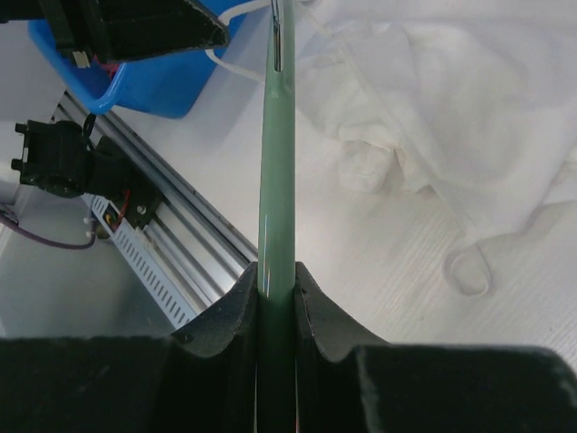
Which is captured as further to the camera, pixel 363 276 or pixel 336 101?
pixel 336 101

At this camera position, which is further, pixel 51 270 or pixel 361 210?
pixel 51 270

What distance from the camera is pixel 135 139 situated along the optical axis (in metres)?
0.571

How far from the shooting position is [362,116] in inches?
13.66

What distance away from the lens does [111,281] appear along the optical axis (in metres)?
0.551

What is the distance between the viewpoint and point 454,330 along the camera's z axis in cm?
29.7

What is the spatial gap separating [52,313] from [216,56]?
530 mm

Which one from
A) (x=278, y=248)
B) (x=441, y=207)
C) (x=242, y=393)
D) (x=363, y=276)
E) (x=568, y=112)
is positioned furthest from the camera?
(x=363, y=276)

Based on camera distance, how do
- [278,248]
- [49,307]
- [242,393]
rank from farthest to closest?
1. [49,307]
2. [278,248]
3. [242,393]

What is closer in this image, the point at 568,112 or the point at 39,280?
the point at 568,112

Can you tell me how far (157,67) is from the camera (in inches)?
16.53

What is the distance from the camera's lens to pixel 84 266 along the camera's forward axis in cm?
59.8

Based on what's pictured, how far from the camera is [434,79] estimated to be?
0.313 meters

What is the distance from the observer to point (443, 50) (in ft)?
1.060

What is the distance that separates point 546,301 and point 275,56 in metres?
0.269

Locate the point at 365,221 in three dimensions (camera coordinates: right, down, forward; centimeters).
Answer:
(7.6, 0.5, 35.1)

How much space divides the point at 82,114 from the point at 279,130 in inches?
27.04

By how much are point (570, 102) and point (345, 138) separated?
177 mm

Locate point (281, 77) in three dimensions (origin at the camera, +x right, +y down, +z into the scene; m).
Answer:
(-0.003, -0.052, 0.134)

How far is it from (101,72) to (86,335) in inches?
16.08

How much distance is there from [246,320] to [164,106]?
44.6 centimetres

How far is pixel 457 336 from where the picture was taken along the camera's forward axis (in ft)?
0.970

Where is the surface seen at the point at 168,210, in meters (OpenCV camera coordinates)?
(-0.170, -0.009, 0.505)
